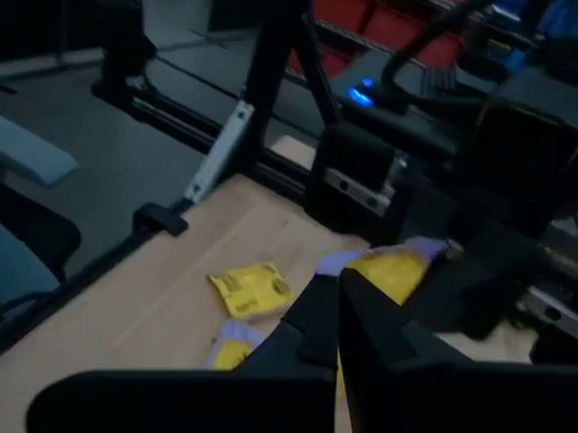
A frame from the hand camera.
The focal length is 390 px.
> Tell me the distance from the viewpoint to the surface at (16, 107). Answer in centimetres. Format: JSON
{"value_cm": 208.2}
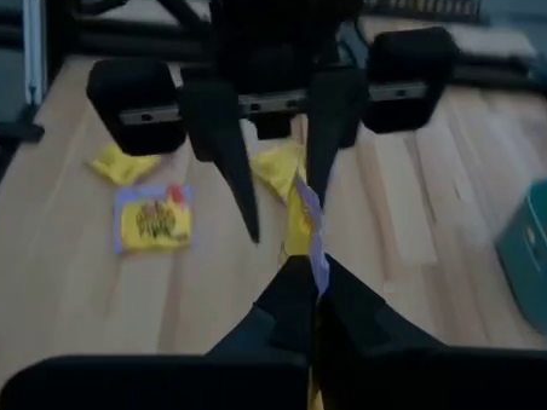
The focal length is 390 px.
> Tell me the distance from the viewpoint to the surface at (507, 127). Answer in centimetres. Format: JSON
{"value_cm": 56.4}
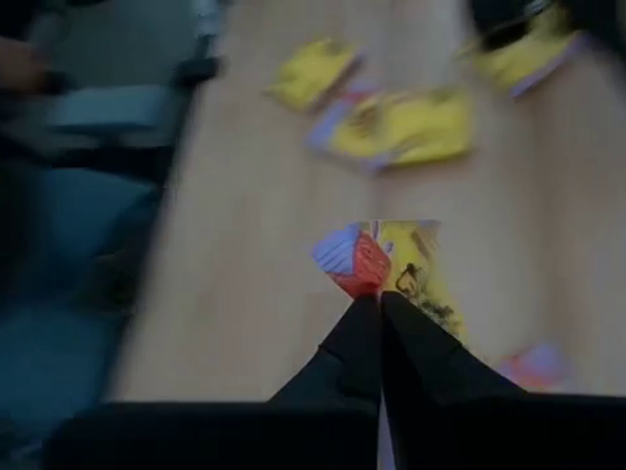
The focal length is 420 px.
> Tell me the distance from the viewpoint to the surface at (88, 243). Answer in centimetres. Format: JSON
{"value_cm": 71.1}
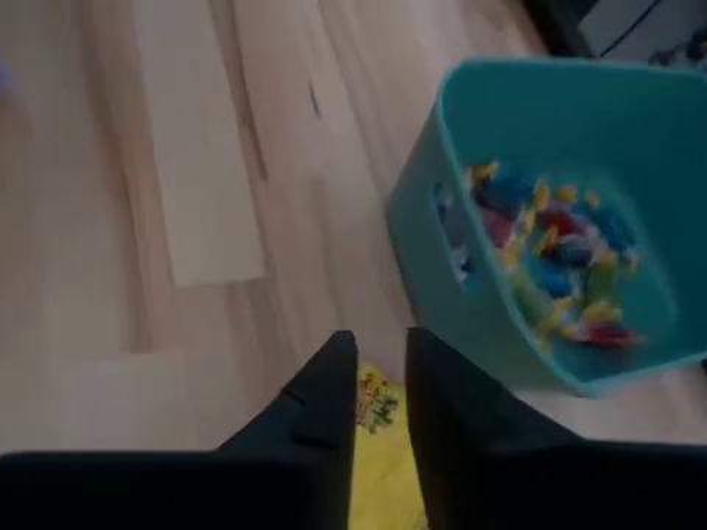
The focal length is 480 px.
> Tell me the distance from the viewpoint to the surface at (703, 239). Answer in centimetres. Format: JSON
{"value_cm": 28.9}
